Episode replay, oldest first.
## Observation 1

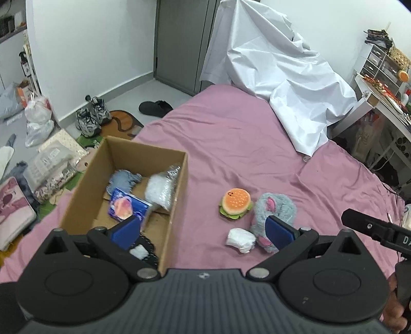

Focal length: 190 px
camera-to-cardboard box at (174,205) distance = 0.25 m
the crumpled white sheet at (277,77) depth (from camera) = 0.63 m
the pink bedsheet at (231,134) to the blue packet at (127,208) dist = 0.31 m
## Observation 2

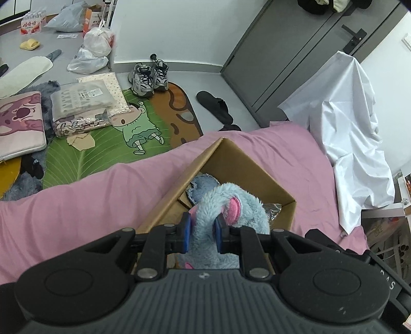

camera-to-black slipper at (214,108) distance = 1.13 m
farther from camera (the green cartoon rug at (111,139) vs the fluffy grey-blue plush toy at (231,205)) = The green cartoon rug
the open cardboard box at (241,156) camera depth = 0.27 m
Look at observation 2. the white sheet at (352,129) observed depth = 0.62 m
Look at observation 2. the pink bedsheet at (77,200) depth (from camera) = 0.22 m
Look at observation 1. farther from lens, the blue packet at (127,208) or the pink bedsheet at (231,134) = The pink bedsheet
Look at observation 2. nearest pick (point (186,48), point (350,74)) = Point (350,74)
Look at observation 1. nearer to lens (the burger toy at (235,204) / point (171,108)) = The burger toy at (235,204)
